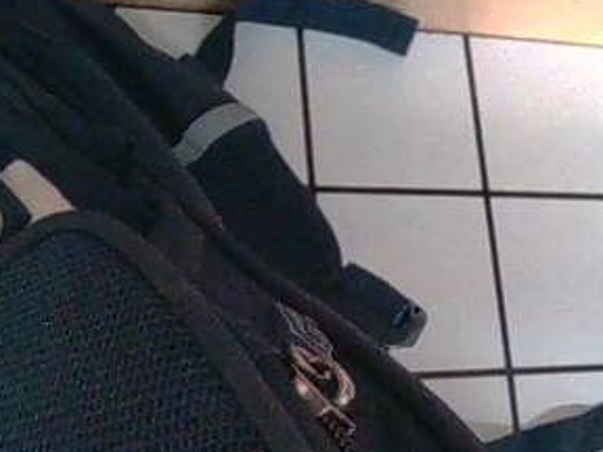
Measured from the camera, the point at (x=327, y=264) is 41.3 centimetres away.
Taking depth into account, the point at (x=346, y=122) and the point at (x=522, y=268) are 12.5 centimetres apart.
The distance between the lens and the point at (x=346, y=122) is 45.5 centimetres.
The camera is separated from the point at (x=549, y=304) by 44.8 centimetres.
Of the two, the point at (x=467, y=57) and the point at (x=398, y=329), the farther is the point at (x=467, y=57).
distance from the point at (x=467, y=57) to the point at (x=327, y=264) is roughly 16.1 centimetres
The distance from the point at (x=398, y=329) to the point at (x=382, y=103) is 12.9 centimetres.
The point at (x=382, y=103) sits 46.4 centimetres from the camera.
